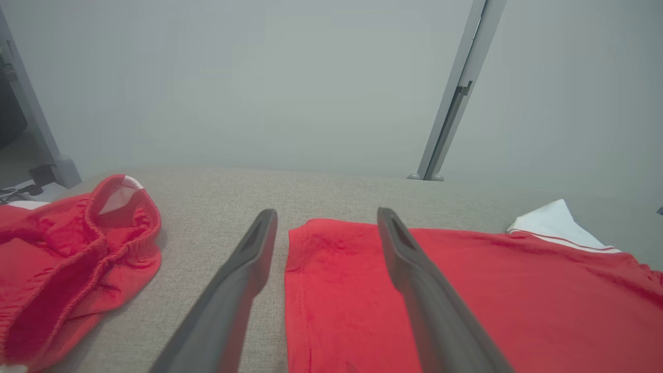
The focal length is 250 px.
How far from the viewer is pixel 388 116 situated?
25.62 inches

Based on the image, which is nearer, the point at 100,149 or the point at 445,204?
the point at 445,204

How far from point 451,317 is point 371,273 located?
180 mm

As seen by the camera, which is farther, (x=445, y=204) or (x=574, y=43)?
(x=574, y=43)

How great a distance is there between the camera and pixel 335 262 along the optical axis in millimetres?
241

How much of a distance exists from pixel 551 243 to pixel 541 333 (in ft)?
0.44

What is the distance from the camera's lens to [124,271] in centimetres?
19.4

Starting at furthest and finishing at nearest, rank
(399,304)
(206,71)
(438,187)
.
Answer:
(206,71) > (438,187) > (399,304)

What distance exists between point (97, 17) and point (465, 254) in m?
0.76

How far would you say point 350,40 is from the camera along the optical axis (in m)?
0.55

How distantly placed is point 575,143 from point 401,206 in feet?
2.44

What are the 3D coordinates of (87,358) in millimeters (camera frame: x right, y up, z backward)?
(-164, -107, -158)

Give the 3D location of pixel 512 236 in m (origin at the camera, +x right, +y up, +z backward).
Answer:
(0.213, -0.045, -0.298)

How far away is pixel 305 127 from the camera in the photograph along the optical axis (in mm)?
639

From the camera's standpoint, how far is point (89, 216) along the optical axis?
0.20 m

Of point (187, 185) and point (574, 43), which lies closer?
point (187, 185)

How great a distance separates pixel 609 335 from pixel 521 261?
0.09 meters

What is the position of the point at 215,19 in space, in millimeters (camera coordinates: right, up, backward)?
(-239, 361, -498)

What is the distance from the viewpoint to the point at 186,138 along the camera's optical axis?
61.7cm

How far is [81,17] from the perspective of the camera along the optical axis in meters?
0.45

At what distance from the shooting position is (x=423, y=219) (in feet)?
1.08

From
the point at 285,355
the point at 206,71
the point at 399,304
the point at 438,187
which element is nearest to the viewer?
the point at 285,355

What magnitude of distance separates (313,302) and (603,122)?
3.195 ft
